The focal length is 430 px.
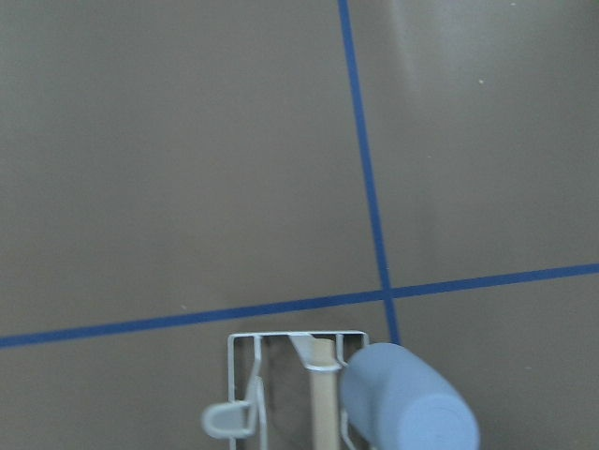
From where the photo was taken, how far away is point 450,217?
0.454m

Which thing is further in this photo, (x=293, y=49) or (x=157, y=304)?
(x=293, y=49)

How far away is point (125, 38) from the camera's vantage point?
1.498 feet

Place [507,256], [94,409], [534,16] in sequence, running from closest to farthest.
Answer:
[94,409], [507,256], [534,16]

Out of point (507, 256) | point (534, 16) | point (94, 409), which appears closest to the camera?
point (94, 409)

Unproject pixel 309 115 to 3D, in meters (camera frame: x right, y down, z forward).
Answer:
(0.010, -0.117, 0.459)

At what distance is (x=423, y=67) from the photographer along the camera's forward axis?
0.474m

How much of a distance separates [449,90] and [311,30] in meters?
0.164

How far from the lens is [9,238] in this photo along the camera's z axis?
423 millimetres

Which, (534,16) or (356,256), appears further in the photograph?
(534,16)

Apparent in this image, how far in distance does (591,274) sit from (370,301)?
23.9 cm

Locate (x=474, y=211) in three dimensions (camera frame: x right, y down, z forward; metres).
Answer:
(0.184, -0.016, 0.456)

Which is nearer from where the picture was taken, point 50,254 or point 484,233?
point 50,254

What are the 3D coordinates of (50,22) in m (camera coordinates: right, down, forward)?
(-0.262, -0.215, 0.453)

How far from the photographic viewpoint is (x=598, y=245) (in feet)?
1.509

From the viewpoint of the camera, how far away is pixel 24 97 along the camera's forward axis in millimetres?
442

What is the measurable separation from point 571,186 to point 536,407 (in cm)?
23.4

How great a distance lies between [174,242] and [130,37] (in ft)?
0.732

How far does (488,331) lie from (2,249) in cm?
48.8

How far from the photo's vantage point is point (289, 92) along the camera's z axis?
46.1 cm

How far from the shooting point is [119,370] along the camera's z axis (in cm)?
41.4

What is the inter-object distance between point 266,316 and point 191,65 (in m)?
0.272

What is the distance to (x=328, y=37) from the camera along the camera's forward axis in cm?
47.1
